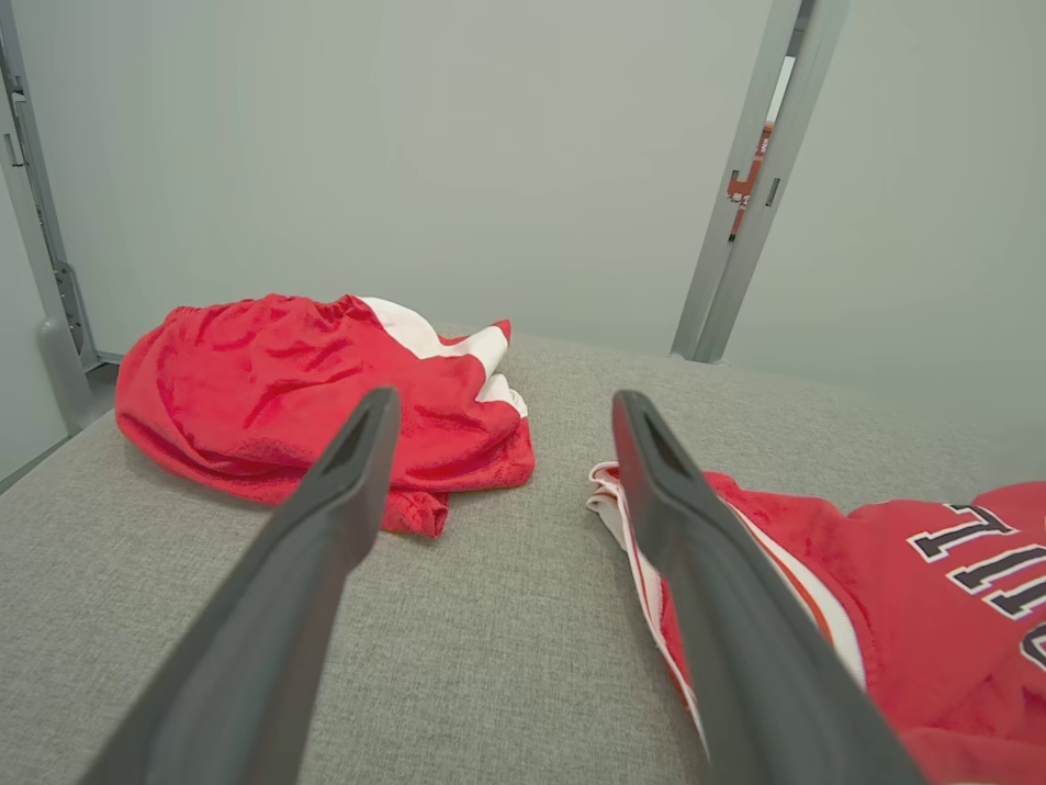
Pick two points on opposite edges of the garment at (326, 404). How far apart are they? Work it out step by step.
Real span ≈ 25.4 cm
Opposite edges: (120, 369), (530, 439)
Apparent span = √((530 - 120)² + (439 - 369)²) = 416 px
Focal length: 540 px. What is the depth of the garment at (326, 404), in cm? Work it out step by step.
Depth = focal length · real span / apparent span = 540 · 25.4 / 416 = 33.0 cm
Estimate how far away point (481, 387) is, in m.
0.315
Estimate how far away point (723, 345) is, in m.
0.774
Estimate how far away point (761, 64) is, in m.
0.609
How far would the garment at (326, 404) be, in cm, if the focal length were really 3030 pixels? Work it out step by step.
Depth = focal length · real span / apparent span = 3030 · 25.4 / 416 = 185.0 cm
